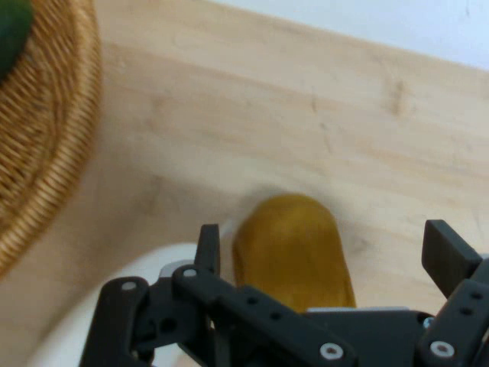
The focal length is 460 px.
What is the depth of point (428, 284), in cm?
26.8
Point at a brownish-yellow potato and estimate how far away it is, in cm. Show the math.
Pixel: (287, 251)
Endpoints: (234, 261), (342, 247)
Apparent size = √((342 - 234)² + (261 - 247)²) = 109 px
Actual size ≈ 5.5 cm
Depth = focal length · actual size / apparent size = 460 · 5.5 / 109 = 23.2 cm
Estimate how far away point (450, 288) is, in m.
0.158
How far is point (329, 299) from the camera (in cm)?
22.0
